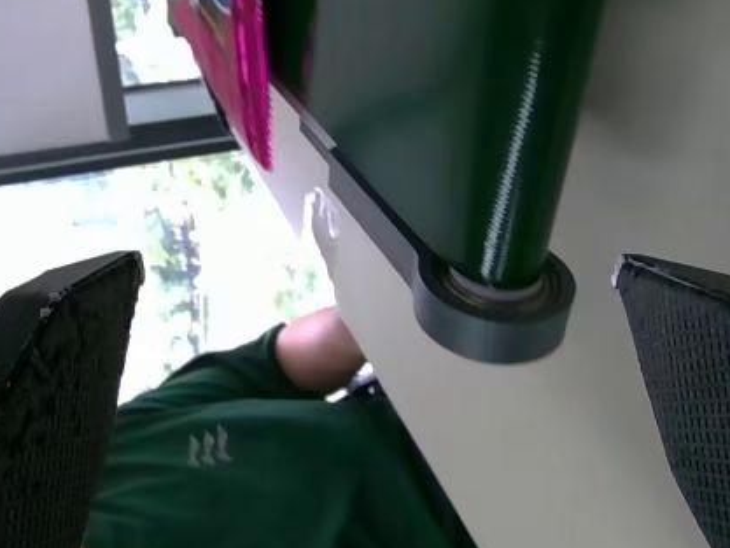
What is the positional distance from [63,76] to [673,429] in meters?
0.93

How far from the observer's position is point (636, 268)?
0.335 ft

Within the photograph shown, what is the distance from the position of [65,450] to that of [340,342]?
2.246 feet

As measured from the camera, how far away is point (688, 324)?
8.8 centimetres

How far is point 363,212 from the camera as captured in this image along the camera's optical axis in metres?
0.20

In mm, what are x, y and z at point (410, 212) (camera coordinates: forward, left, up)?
(174, -11, 16)

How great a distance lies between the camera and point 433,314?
16.4cm

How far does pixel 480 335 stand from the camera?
16.0 centimetres

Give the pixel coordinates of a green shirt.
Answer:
(263, 501)

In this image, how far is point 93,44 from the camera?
86.4 centimetres

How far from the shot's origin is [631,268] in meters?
0.10

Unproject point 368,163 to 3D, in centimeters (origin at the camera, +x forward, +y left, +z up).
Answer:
(18.9, -0.1, 3.0)

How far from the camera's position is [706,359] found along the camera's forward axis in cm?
8.4

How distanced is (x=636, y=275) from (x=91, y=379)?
7.5 centimetres
